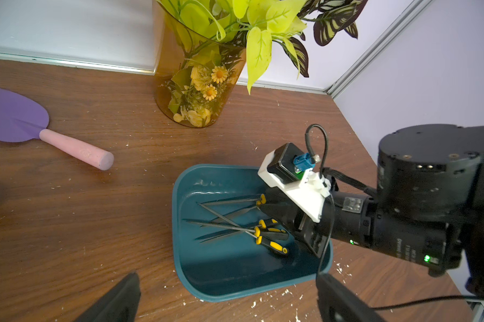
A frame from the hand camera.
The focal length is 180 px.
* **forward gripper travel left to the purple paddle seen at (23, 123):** 7.9in.
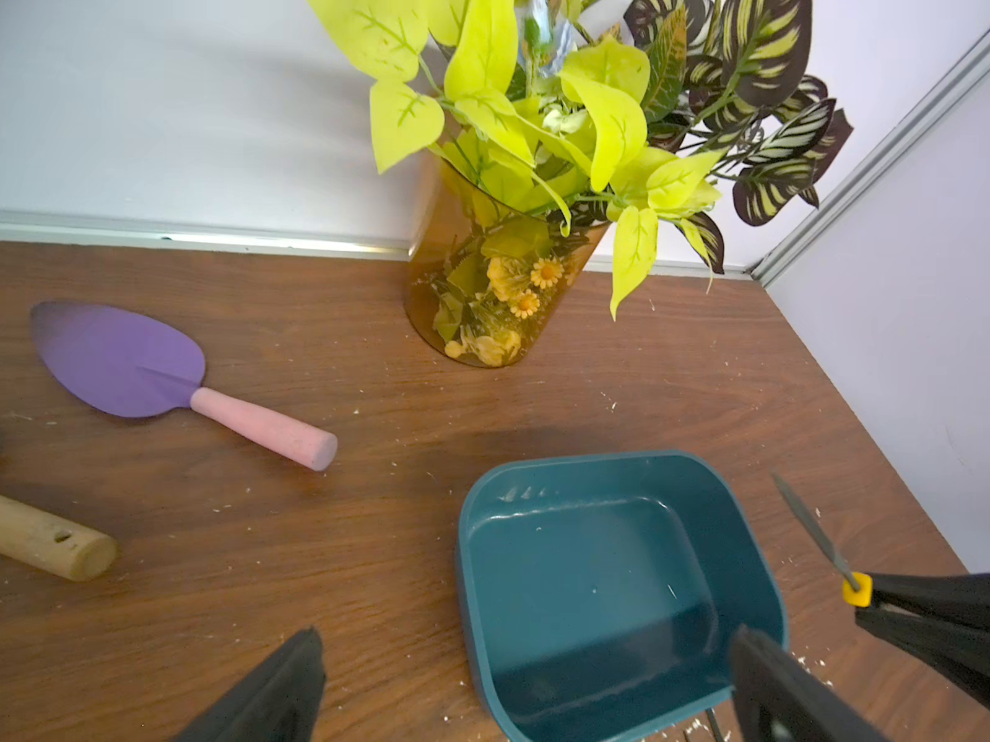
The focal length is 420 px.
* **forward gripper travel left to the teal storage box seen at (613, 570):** 7.5in.
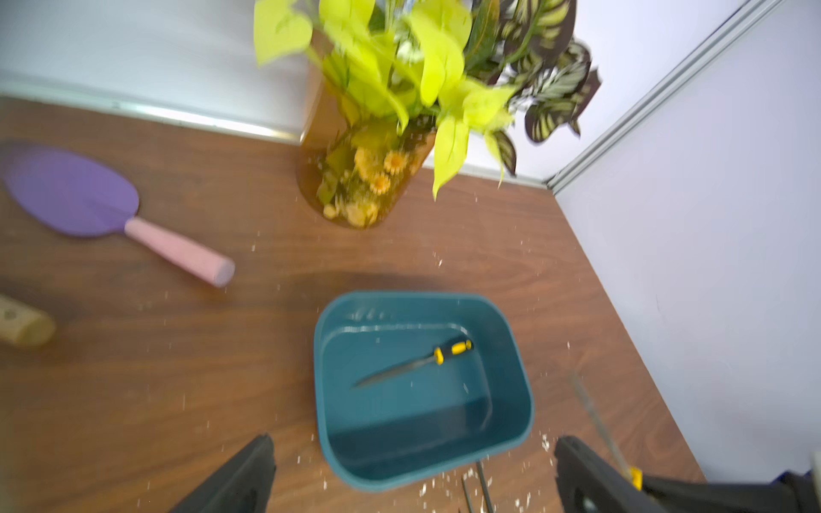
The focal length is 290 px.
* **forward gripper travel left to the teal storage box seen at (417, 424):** 6.3in.
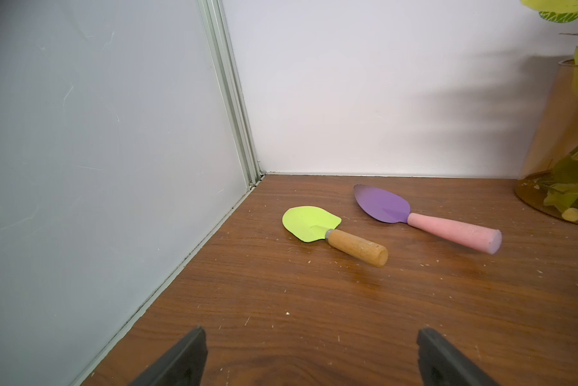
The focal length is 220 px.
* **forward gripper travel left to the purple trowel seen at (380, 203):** 10.3in.
